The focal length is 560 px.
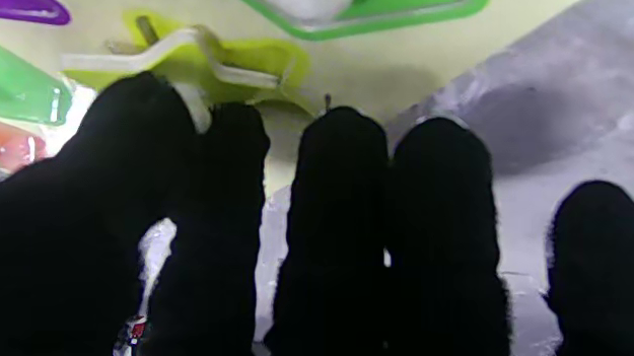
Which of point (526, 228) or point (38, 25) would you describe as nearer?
point (38, 25)

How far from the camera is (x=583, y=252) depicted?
0.108 meters

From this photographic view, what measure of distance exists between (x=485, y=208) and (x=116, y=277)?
0.219 feet

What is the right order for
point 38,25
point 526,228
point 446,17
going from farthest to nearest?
point 526,228, point 38,25, point 446,17

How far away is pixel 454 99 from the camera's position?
0.126 meters

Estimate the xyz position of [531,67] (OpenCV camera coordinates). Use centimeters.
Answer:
(4.1, -2.2, 11.2)

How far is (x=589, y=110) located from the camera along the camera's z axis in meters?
0.123

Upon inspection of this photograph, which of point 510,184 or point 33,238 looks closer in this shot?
point 33,238

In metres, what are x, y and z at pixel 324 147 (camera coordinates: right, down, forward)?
(0.001, -0.006, 0.107)

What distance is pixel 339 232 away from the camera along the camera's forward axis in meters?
0.105

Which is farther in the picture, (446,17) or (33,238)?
(446,17)

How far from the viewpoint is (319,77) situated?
0.110m

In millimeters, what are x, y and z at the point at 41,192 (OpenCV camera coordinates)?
(-34, 2, 66)

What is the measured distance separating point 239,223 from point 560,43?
71 mm

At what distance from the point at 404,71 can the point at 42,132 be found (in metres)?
0.119

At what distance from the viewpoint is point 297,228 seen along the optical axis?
109 mm

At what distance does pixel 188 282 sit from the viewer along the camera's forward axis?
117 mm

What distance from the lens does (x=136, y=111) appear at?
0.277ft

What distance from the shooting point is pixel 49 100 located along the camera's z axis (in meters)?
0.145

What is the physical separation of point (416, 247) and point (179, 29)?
0.060 meters

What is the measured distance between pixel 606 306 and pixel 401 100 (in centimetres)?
5.3

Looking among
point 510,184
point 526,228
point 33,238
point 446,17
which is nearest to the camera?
point 33,238

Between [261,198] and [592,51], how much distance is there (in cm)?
7.0
